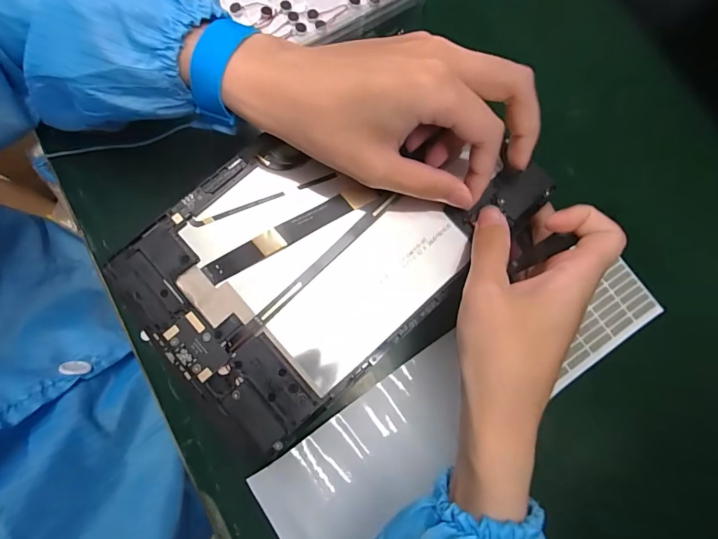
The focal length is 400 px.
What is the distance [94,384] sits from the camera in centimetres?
28.0

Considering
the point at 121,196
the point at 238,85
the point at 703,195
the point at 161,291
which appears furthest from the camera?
the point at 703,195

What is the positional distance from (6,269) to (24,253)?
0.028 m

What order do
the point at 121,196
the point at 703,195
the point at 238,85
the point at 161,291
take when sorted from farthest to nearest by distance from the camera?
the point at 703,195, the point at 121,196, the point at 161,291, the point at 238,85

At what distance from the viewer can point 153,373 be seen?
0.287 metres

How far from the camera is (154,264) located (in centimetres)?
23.1

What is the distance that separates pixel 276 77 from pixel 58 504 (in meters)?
0.261

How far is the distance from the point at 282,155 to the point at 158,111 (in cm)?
7.8

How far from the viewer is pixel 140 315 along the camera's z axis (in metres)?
0.290

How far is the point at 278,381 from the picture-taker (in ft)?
0.739

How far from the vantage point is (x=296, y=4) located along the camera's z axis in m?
0.328

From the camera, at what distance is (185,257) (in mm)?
233

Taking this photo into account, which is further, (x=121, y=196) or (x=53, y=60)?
(x=121, y=196)

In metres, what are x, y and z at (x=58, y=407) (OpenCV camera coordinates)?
(-0.193, 0.088, 0.246)

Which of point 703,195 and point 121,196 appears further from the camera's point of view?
point 703,195

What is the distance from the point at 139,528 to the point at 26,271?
0.225 meters

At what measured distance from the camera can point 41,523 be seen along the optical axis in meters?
0.202

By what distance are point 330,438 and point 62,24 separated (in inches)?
12.33

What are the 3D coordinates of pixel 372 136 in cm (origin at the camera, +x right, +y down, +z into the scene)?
(0.6, -6.8, 20.7)

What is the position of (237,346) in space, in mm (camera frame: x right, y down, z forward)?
(-70, 44, 227)

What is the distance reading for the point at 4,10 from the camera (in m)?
0.216

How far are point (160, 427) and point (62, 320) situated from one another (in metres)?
0.121
